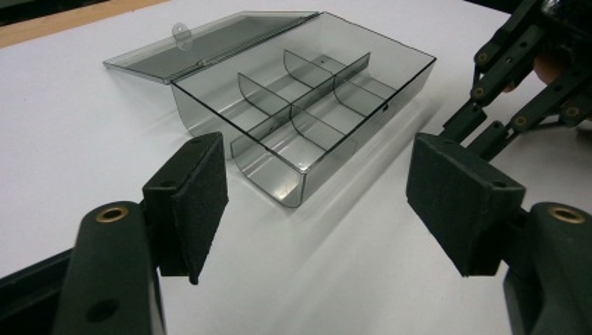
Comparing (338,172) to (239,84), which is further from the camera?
(239,84)

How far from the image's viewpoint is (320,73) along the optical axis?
0.928ft

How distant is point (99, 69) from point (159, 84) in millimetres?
66

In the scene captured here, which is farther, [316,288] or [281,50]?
[281,50]

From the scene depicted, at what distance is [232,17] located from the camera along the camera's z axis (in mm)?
382

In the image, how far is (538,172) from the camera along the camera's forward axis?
24.1cm

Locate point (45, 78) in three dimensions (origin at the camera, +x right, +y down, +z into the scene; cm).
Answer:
(-22.9, -8.1, 27.5)

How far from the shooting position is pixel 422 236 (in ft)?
0.64

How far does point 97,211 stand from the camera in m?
0.08

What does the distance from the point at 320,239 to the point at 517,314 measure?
0.13 metres

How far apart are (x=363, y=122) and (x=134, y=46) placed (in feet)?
0.89

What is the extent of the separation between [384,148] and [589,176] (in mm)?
165

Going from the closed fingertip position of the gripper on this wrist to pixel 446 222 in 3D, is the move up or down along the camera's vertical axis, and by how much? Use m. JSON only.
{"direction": "down", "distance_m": 0.020}

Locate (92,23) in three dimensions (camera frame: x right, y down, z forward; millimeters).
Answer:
(-237, -169, 351)

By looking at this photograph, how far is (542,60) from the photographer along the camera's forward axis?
20.9cm

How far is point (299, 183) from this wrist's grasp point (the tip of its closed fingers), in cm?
6.6

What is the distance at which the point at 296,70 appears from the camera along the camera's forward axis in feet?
0.97

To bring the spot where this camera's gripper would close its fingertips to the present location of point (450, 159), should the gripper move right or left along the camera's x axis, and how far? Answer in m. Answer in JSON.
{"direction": "right", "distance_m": 0.037}

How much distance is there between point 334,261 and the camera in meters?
0.18

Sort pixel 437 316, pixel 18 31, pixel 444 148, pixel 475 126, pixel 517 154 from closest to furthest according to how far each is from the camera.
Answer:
pixel 444 148 → pixel 437 316 → pixel 475 126 → pixel 517 154 → pixel 18 31

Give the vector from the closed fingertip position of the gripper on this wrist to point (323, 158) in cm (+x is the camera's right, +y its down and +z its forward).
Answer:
(1.1, -0.1, 6.6)

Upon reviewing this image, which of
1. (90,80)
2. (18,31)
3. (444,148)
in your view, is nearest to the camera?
(444,148)

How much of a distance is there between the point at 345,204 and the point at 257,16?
0.30 meters

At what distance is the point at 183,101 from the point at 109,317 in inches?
7.25

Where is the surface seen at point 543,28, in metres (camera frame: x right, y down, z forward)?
(0.147, -0.083, 0.179)

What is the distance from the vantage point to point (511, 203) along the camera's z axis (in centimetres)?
6.9
